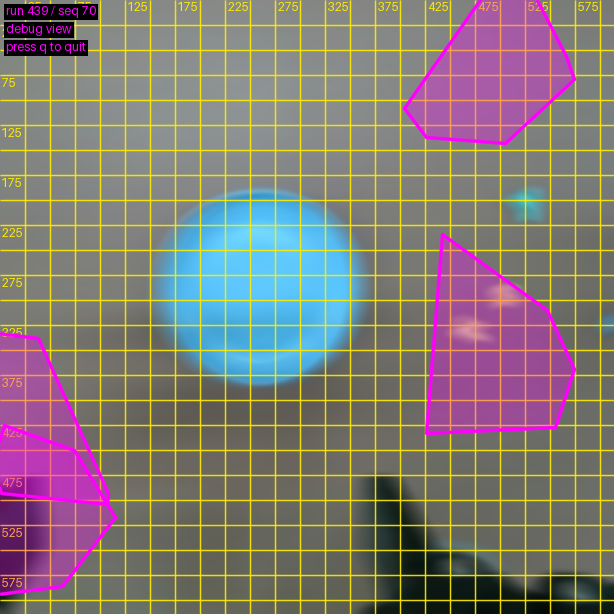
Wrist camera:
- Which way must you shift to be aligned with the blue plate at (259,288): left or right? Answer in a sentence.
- The side of the gripper that the blue plate at (259,288) is on is the right.
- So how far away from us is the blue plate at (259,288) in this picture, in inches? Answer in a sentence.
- Seen from the camera, the blue plate at (259,288) lies at a depth of 22.2 in.
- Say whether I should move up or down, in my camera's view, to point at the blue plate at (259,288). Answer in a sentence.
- In my own camera frame, to point at the blue plate at (259,288) I have to go up.
